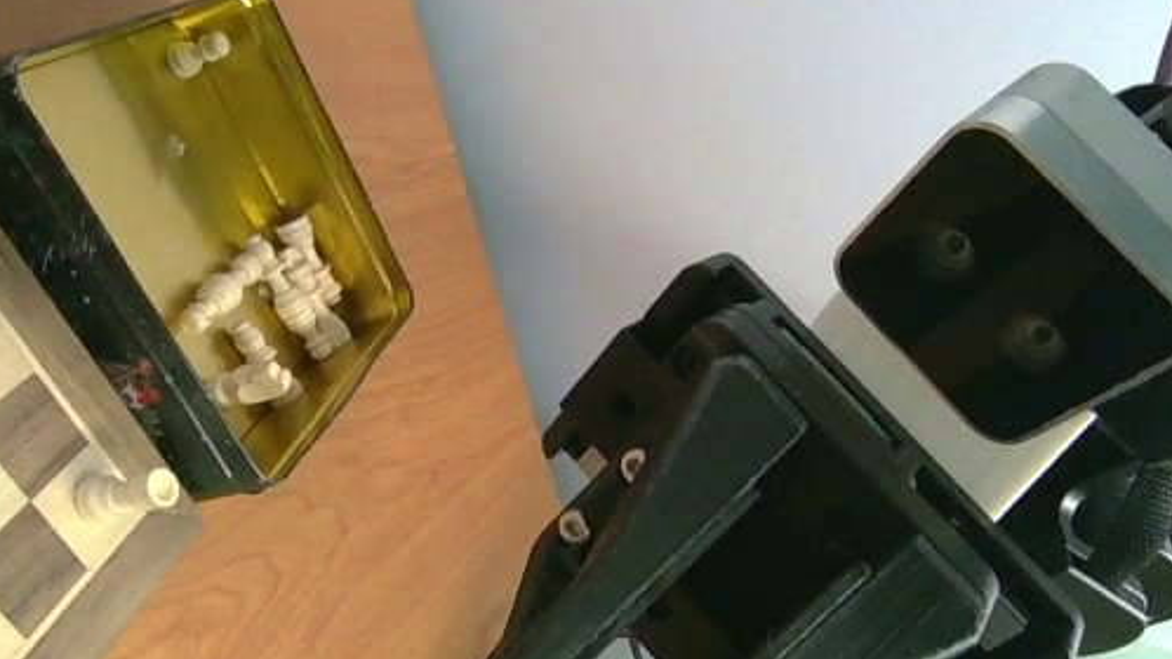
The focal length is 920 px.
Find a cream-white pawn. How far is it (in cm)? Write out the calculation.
Location: (100, 497)
Endpoints: (73, 499), (179, 491)
Apparent size = √((179 - 73)² + (499 - 491)²) = 106 px
True size ≈ 3.4 cm
Distance = focal length × true size / apparent size = 920 × 3.4 / 106 = 29.5 cm
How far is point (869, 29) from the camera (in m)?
0.662
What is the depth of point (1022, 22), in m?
0.631
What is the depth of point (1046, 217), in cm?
12.4
